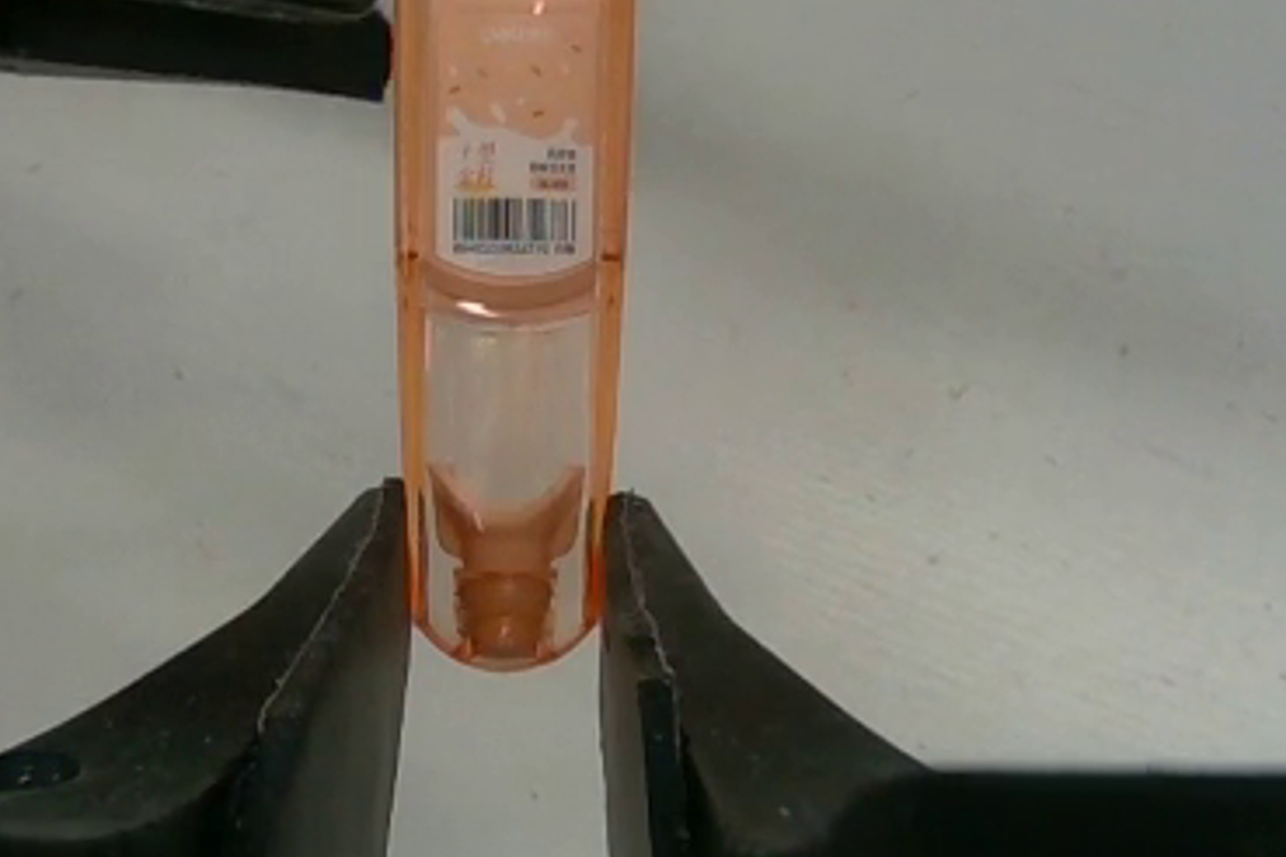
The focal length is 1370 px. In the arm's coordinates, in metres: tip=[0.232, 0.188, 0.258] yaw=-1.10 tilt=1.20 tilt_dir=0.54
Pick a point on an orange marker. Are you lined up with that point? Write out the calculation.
Orange marker: pixel (503, 325)
Going straight down, the gripper lands at: (508, 530)
Error right in the picture ≈ 0.002 m
Error up in the picture ≈ 0.019 m
Picture right, in the arm's axes = (cos(yaw), sin(yaw)) = (cos(-1.10), sin(-1.10)) = (0.454, -0.891)
Picture up, in the arm's axes = (-sin(yaw), cos(yaw)) = (0.891, 0.454)
Move = error right × picture right + error up × picture up = 0.002 × (0.454, -0.891) + 0.019 × (0.891, 0.454) = (0.018, 0.007) m
New position = tip + move = (0.232, 0.188) + (0.018, 0.007) = (0.250, 0.195) m
Distance to move = √(0.018² + 0.007²) = 0.019 m
Lined up (within 0.02 m)? 0.019 < 0.02, so yes
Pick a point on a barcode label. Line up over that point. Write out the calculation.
Barcode label: pixel (514, 214)
Going straight down, the gripper lands at: (508, 530)
Error right in the picture ≈ 0.003 m
Error up in the picture ≈ 0.031 m
Picture right, in the arm's axes = (cos(yaw), sin(yaw)) = (cos(-1.10), sin(-1.10)) = (0.454, -0.891)
Picture up, in the arm's axes = (-sin(yaw), cos(yaw)) = (0.891, 0.454)
Move = error right × picture right + error up × picture up = 0.003 × (0.454, -0.891) + 0.031 × (0.891, 0.454) = (0.029, 0.011) m
New position = tip + move = (0.232, 0.188) + (0.029, 0.011) = (0.261, 0.199) m
Distance to move = √(0.029² + 0.011²) = 0.031 m
Lined up to begin with (within 0.02 m)? 0.031 ≥ 0.02, so no
